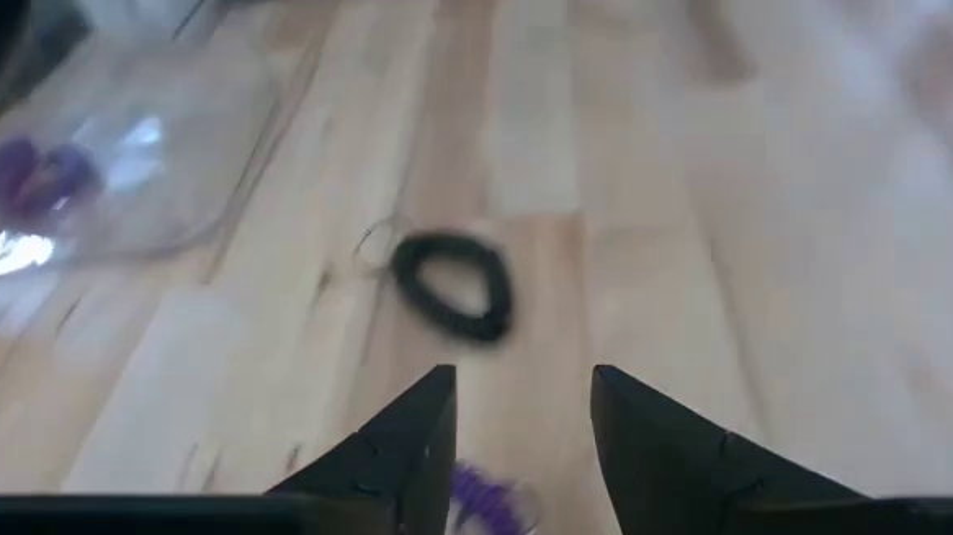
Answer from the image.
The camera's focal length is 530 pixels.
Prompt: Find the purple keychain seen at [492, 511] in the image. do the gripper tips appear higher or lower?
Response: higher

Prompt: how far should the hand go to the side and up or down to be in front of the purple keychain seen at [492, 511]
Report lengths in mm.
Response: left 6 mm, down 49 mm

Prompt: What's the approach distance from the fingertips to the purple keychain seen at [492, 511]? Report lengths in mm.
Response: roughly 20 mm

